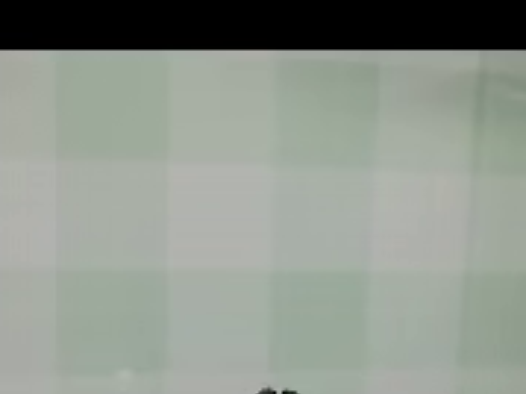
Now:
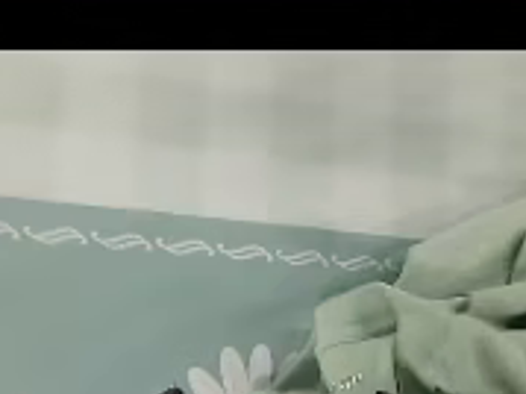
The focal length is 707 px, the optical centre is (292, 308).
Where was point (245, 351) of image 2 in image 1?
out of view
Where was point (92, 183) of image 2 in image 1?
out of view
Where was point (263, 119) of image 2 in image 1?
[261, 313]
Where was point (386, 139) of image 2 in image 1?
[451, 318]
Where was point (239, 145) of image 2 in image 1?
[226, 359]
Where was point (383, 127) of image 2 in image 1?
[447, 300]
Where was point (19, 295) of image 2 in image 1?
out of view
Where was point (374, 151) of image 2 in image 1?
[433, 339]
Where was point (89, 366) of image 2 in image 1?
out of view
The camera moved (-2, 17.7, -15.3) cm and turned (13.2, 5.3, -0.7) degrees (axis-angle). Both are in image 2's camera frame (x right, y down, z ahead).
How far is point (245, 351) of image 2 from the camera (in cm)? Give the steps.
Match in image 1: out of view, so can't triangulate
Depth ~ 40.1 cm
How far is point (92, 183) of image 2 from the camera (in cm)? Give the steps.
Match in image 1: out of view, so can't triangulate
Depth ~ 38.7 cm
